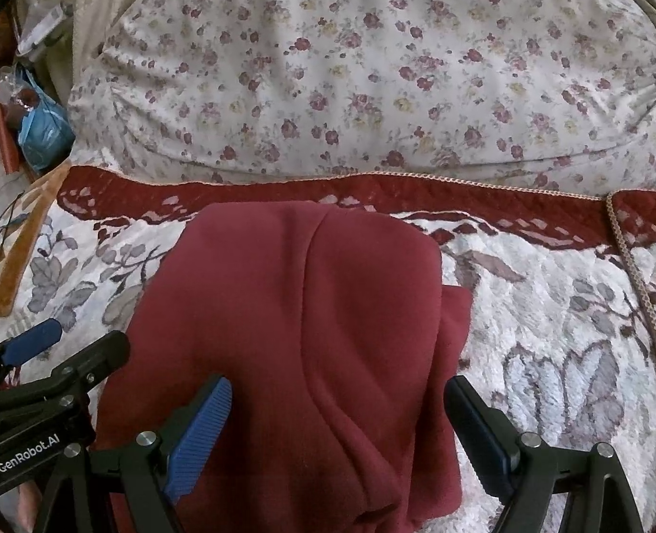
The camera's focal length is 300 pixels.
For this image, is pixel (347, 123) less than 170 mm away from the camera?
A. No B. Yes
A. No
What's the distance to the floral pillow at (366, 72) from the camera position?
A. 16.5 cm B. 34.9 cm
B. 34.9 cm
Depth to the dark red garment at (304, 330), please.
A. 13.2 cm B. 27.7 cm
A. 13.2 cm
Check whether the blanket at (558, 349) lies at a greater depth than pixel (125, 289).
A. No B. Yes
A. No
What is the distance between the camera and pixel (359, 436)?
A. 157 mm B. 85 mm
B. 85 mm
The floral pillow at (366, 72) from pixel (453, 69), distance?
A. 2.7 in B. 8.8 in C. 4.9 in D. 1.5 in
C. 4.9 in
